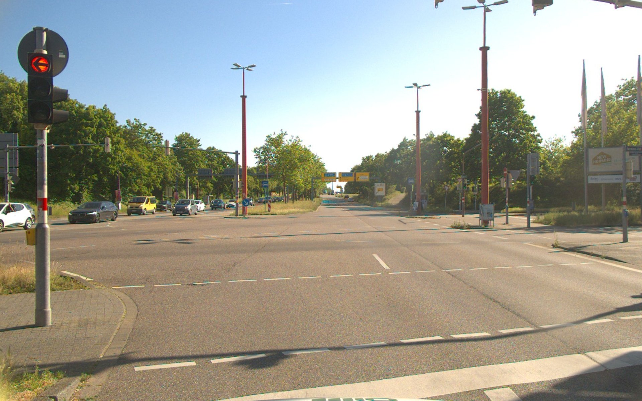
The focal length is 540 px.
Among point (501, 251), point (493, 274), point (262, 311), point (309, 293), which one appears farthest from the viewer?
point (501, 251)

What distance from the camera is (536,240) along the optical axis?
20456 mm

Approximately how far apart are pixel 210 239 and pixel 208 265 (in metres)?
7.80

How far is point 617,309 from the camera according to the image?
7.84 m

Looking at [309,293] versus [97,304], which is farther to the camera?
[309,293]

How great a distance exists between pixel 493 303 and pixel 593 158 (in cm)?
3068

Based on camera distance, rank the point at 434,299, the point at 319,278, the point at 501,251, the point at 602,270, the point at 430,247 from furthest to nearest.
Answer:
the point at 430,247 → the point at 501,251 → the point at 602,270 → the point at 319,278 → the point at 434,299

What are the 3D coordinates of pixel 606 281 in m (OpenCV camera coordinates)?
(5.53, 1.59, 10.67)

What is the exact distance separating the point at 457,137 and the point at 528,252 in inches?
2333

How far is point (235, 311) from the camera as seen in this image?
24.6 ft

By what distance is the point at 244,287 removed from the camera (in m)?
9.57

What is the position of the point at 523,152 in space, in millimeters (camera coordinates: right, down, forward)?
(22820, -4973, 62601)

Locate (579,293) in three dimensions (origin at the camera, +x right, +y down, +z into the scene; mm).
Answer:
(4368, 1575, 9298)

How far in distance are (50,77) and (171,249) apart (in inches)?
415

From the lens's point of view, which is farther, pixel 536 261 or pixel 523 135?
pixel 523 135

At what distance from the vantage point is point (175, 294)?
352 inches

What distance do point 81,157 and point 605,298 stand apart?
2460 inches

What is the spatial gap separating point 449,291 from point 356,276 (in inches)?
87.2

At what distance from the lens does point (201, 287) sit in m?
9.64

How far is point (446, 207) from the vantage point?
66.0 meters

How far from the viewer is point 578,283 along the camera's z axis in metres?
10.4

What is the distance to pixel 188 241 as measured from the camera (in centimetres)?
1960

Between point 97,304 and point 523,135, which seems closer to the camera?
point 97,304
